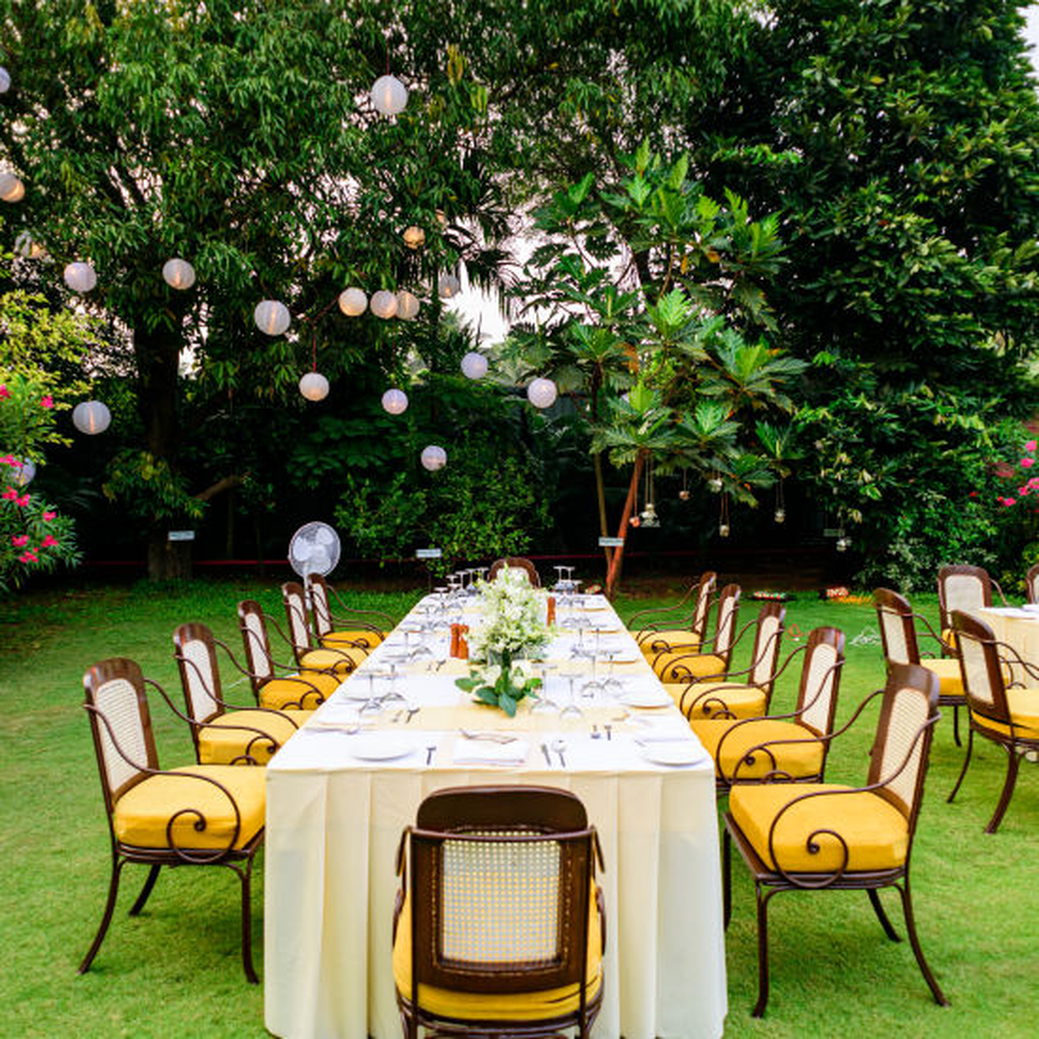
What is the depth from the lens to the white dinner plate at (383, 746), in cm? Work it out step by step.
Edge pixels: (350, 748), (417, 748)
True size across the line of sight ≈ 21.0 cm
Size in the image = 417 − 350 = 67 px
Focal length ≈ 780 px
Depth = focal length × true size ÷ size in the image = 780 × 21.0 ÷ 67 = 244.5 cm
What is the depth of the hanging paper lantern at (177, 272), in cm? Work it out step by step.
Edge pixels: (162, 274), (195, 274)
True size across the line of sight ≈ 31.1 cm
Size in the image = 195 − 162 = 33 px
Depth = focal length × true size ÷ size in the image = 780 × 31.1 ÷ 33 = 735.1 cm
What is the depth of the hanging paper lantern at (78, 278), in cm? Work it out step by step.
Edge pixels: (63, 278), (97, 278)
True size across the line of sight ≈ 31.3 cm
Size in the image = 97 − 63 = 34 px
Depth = focal length × true size ÷ size in the image = 780 × 31.3 ÷ 34 = 718.1 cm
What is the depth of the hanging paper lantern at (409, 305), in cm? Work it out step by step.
Edge pixels: (407, 291), (407, 321)
True size across the line of sight ≈ 32.3 cm
Size in the image = 321 − 291 = 30 px
Depth = focal length × true size ÷ size in the image = 780 × 32.3 ÷ 30 = 839.8 cm
